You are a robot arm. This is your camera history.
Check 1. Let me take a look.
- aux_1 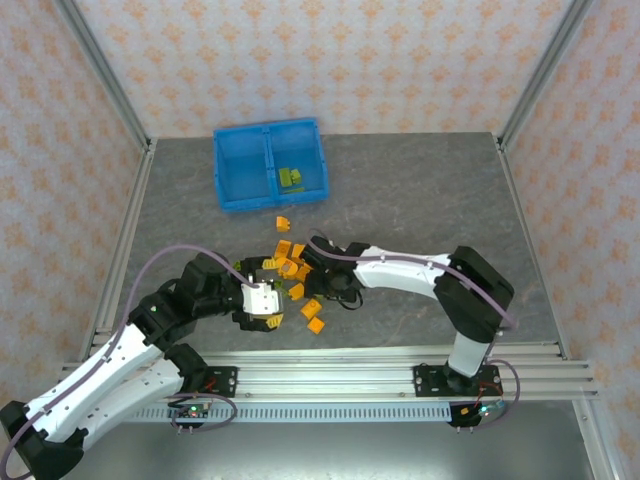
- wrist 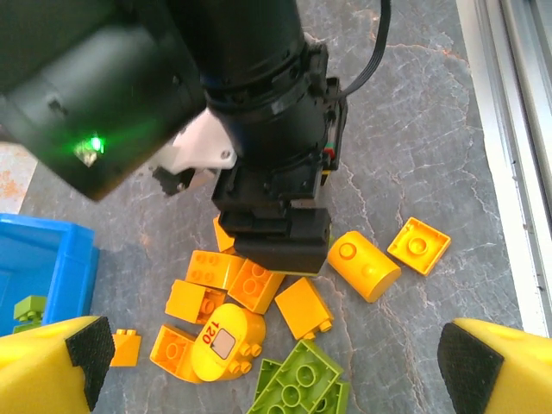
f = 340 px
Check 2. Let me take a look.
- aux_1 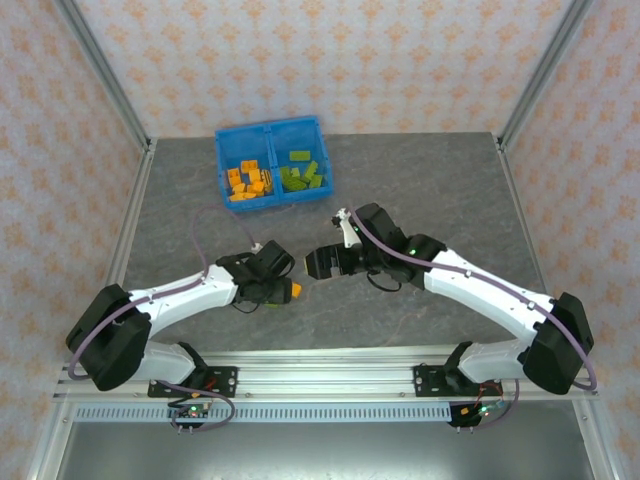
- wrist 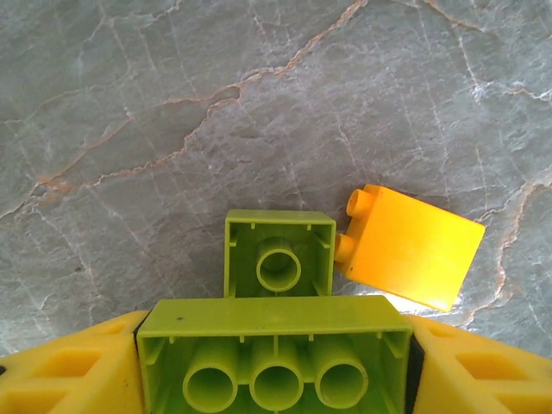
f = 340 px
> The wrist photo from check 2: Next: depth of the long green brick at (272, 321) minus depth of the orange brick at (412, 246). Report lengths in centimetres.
-3.0
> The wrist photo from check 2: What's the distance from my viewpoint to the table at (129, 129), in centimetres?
11.2
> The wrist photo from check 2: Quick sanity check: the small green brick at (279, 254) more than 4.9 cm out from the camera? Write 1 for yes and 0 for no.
1
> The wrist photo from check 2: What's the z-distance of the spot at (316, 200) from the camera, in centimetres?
12.0
